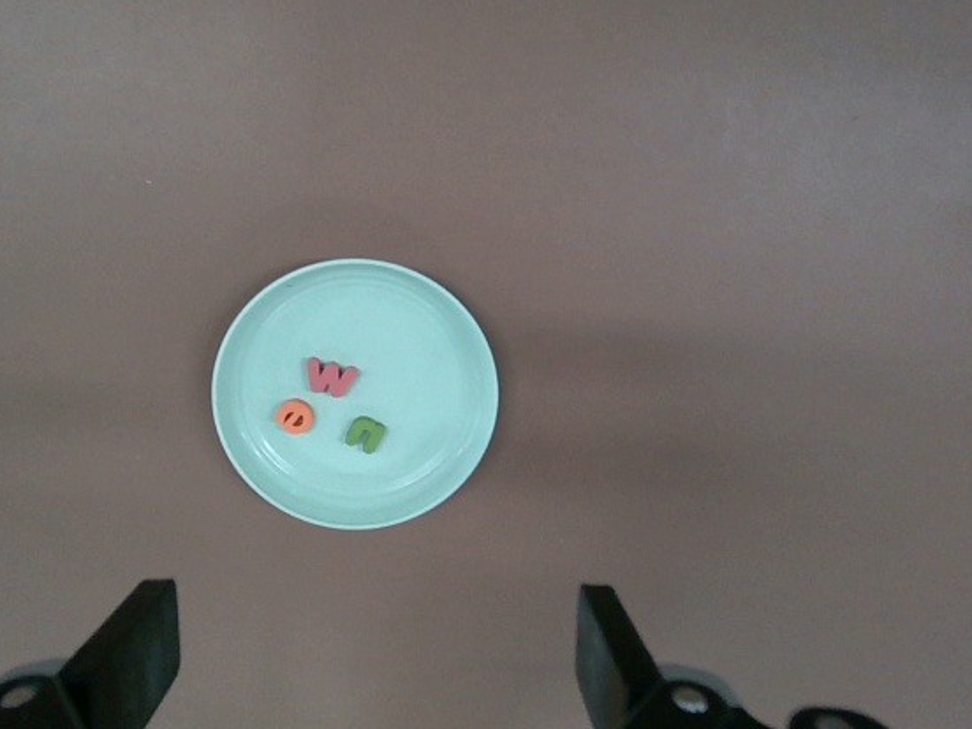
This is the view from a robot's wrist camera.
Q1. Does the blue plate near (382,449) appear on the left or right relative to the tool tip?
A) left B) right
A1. A) left

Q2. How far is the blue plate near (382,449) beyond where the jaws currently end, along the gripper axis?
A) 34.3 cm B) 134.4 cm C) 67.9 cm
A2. A) 34.3 cm

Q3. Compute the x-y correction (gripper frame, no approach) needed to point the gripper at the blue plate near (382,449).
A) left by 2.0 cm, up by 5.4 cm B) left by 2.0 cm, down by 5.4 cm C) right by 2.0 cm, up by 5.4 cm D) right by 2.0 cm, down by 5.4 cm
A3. B) left by 2.0 cm, down by 5.4 cm

